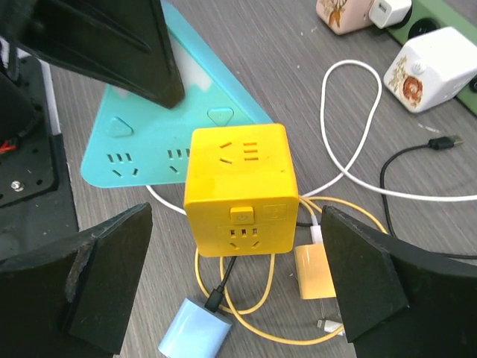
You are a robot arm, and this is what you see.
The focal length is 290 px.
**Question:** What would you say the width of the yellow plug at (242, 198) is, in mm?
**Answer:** 55 mm

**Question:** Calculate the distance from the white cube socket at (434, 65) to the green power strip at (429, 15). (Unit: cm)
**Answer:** 8.5 cm

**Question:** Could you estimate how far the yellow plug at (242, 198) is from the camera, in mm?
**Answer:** 140 mm

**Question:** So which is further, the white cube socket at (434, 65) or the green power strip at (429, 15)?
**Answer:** the green power strip

